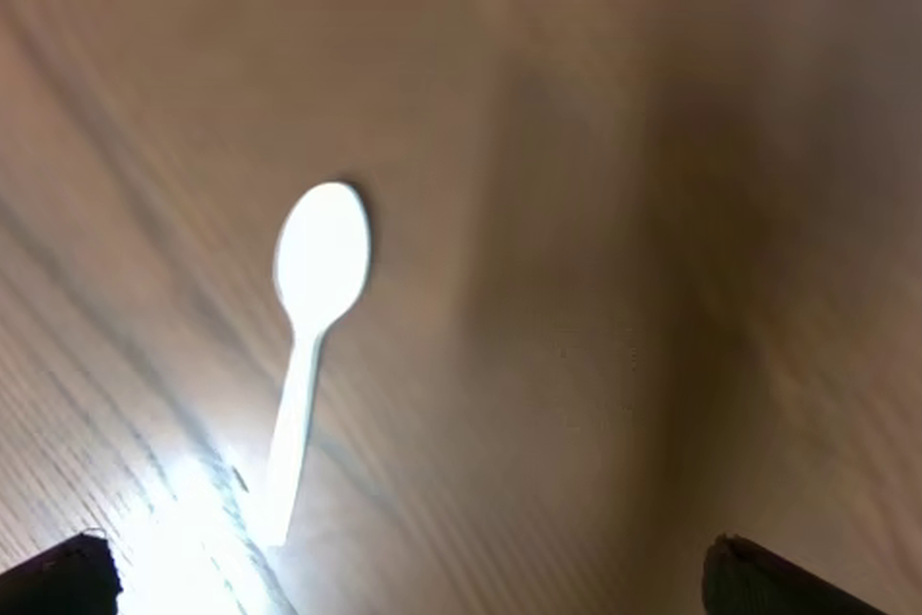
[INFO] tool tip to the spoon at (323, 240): 213 mm
